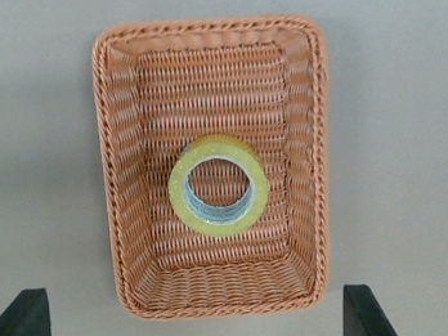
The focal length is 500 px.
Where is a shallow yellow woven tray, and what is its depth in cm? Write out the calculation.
Location: (177, 83)
Endpoints: (207, 21), (223, 315)
Apparent size = √((223 - 207)² + (315 - 21)²) = 294 px
True size ≈ 33.7 cm
Depth = focal length · true size / apparent size = 500 · 33.7 / 294 = 57.3 cm
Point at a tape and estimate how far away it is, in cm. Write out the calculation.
Location: (210, 220)
Endpoints: (198, 230), (242, 141)
Apparent size = √((242 - 198)² + (230 - 141)²) = 99 px
True size ≈ 11.6 cm
Depth = focal length · true size / apparent size = 500 · 11.6 / 99 = 58.6 cm
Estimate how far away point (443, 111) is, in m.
0.591
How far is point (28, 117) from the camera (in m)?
0.589
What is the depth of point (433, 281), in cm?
63.8
